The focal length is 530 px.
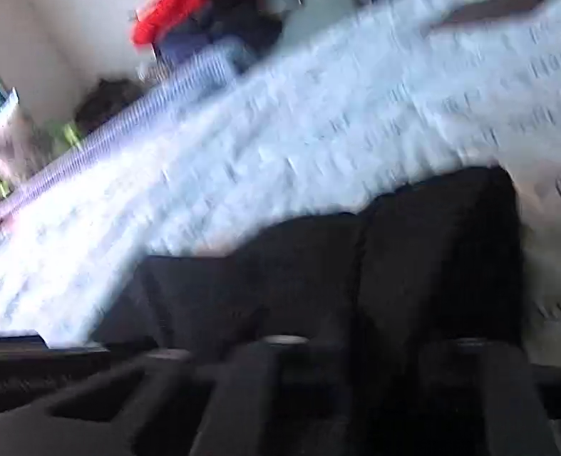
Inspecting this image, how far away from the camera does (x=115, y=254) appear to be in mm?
531

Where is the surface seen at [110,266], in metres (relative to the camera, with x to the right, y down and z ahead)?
(-0.170, 0.039, 0.508)

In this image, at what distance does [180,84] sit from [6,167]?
1652 mm

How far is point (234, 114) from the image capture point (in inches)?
27.38

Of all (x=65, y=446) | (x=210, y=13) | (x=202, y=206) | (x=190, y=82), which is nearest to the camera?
(x=65, y=446)

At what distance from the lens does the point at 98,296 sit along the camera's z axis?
1.520ft

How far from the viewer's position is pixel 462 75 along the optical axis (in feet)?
1.14

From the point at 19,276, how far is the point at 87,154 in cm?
92.2

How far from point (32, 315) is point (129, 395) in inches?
21.51

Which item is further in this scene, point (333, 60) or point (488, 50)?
point (333, 60)

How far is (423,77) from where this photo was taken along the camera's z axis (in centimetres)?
39.3

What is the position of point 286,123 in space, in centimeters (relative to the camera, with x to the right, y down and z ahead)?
(0.4, -10.3, 51.8)

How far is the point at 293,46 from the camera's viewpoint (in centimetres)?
216.5

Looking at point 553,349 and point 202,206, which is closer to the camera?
point 553,349

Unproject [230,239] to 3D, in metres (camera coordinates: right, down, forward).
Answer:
(-0.036, 0.008, 0.376)

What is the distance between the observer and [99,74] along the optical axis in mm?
3288

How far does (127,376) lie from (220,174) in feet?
1.44

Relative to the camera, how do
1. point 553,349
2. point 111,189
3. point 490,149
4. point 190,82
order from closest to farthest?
point 553,349
point 490,149
point 111,189
point 190,82

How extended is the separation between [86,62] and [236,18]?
1647 mm

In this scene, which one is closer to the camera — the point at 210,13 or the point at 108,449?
the point at 108,449

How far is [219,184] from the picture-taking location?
1.622 ft

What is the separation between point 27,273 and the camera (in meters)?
0.75

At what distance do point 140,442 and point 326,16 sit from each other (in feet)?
7.35
